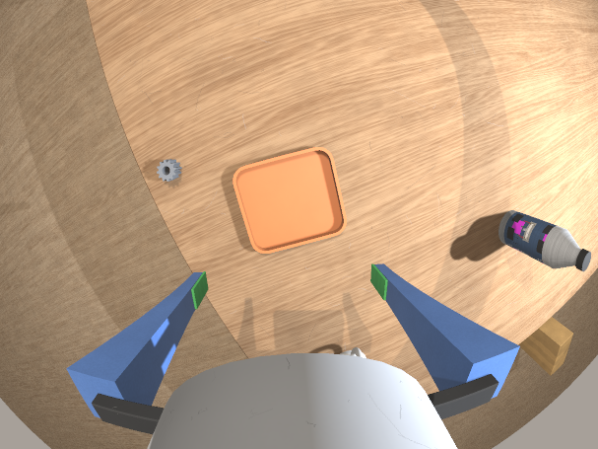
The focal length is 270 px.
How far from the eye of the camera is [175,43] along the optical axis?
11.00 inches

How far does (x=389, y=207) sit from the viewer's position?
36.5 centimetres

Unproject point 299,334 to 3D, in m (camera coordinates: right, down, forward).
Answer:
(0.002, 0.174, 0.408)

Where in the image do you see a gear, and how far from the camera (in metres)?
(165,170), 0.312 metres

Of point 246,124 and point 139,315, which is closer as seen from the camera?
point 246,124

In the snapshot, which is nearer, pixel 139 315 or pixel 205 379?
pixel 205 379

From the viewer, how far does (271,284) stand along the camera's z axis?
1.248 feet

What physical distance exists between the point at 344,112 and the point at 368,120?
0.035m

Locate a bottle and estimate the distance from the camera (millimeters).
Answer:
[542,241], 293 millimeters

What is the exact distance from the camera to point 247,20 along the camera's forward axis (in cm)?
28.1

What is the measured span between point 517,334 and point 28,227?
2137 mm

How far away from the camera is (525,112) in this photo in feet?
1.121

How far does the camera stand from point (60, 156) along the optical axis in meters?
0.922

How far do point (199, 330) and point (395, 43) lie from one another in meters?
1.348

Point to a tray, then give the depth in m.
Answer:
[291, 199], 0.347 m

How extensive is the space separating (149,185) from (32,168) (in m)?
1.348

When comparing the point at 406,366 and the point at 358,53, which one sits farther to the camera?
the point at 406,366

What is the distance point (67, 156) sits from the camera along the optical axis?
928 millimetres

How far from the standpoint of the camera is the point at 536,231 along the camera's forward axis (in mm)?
309

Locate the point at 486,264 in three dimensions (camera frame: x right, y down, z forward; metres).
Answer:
(0.341, 0.075, 0.411)
